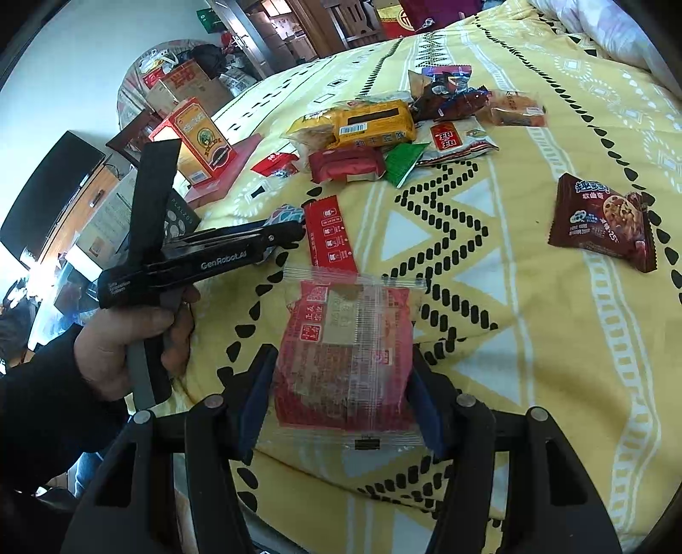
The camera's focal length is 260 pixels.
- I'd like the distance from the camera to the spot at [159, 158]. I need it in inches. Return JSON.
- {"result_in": 5.1}
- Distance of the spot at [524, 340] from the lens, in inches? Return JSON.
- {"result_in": 4.3}
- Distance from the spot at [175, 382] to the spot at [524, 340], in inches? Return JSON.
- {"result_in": 10.3}
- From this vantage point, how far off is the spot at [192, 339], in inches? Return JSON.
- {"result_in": 8.1}
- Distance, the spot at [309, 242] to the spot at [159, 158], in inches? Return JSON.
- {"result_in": 5.4}
